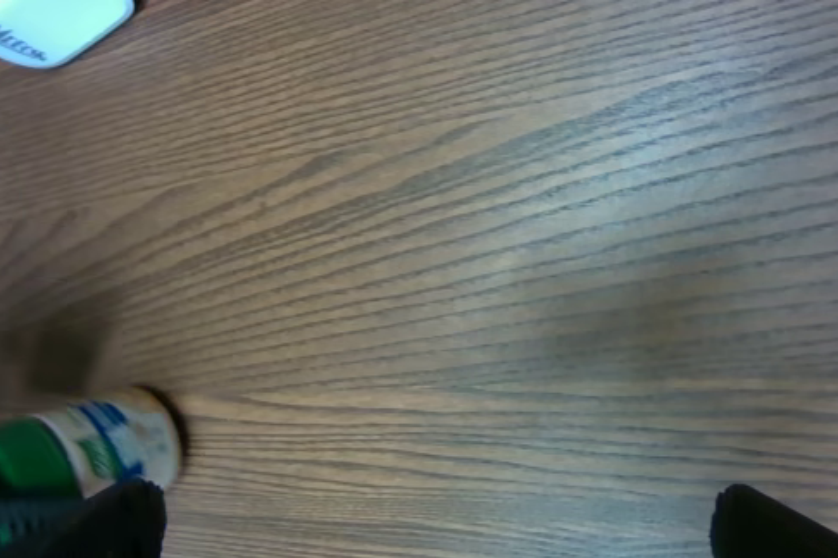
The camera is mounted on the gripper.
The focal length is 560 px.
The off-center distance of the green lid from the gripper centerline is 7.8 inches to the left.
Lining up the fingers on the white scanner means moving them 8.7 inches to the left and 3.2 inches up.
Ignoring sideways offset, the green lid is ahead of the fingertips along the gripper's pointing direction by 4.9 inches.
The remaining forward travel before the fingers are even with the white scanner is 10.0 inches.
